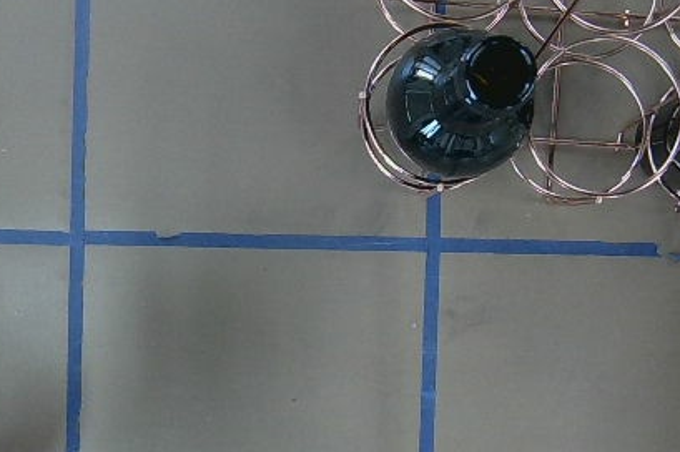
For a two-finger grasp, how wide is the bottle @ (464,85)?
Options: 4.6 cm | 3.0 cm | 6.9 cm
6.9 cm
Estimate depth: the bottle @ (464,85).
Options: 12.7 cm | 125.8 cm | 27.3 cm | 58.6 cm
27.3 cm
